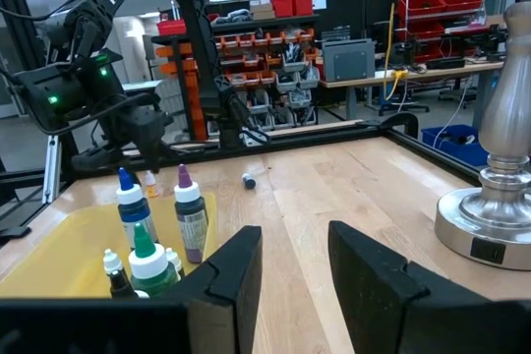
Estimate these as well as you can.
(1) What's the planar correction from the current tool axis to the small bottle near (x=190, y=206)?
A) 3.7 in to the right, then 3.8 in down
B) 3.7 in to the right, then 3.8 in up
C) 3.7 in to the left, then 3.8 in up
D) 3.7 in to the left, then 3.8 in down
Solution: D
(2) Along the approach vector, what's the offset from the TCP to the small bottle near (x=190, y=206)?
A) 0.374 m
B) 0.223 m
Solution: B
